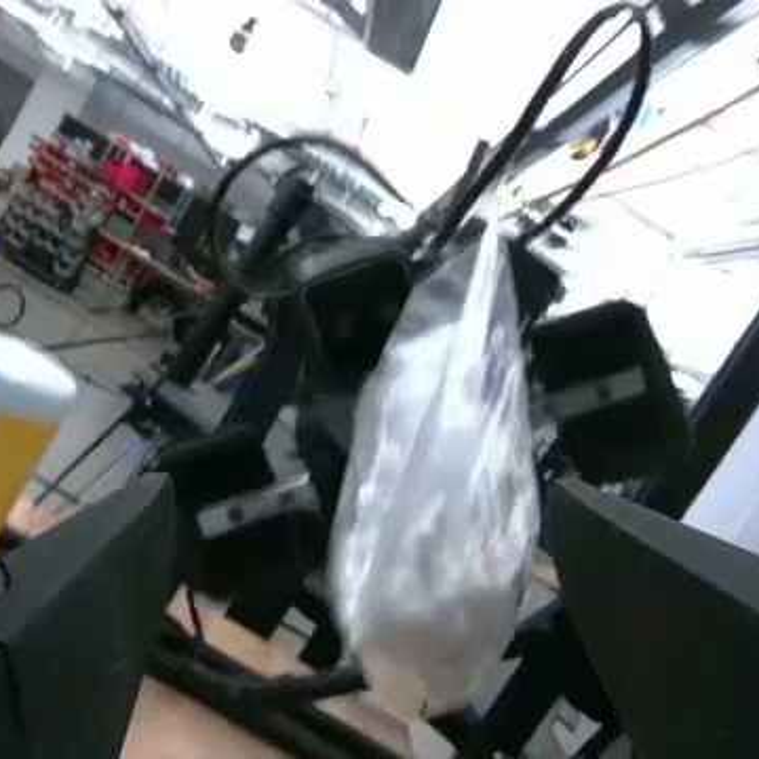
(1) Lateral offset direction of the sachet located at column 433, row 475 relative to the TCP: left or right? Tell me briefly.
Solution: Right for the sachet located at column 433, row 475.
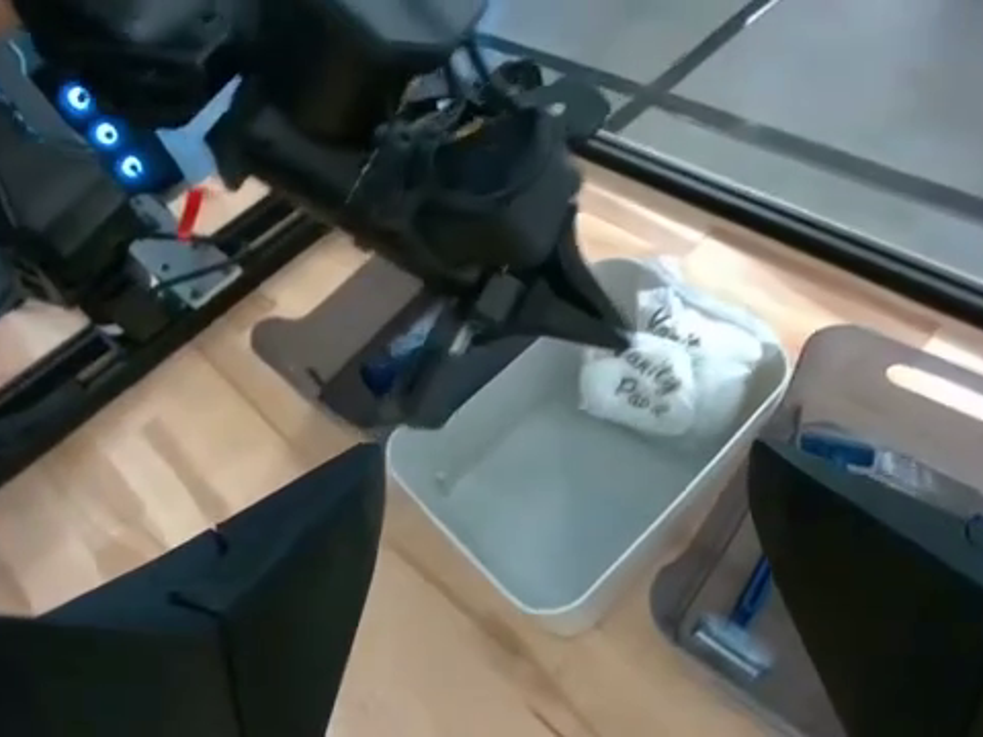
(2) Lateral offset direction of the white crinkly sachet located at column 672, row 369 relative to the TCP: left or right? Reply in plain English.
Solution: Right for the white crinkly sachet located at column 672, row 369.
